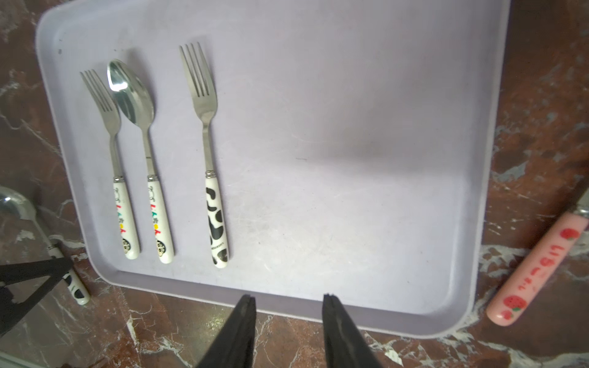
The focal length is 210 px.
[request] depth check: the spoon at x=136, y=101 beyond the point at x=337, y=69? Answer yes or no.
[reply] Yes
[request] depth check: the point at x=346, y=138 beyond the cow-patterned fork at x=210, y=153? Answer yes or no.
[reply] No
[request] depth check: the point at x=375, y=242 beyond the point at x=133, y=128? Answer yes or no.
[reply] No
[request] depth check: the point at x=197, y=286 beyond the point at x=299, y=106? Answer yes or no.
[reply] Yes
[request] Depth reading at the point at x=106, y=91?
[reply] 208 mm
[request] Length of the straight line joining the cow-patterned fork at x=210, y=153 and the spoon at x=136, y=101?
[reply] 83 mm
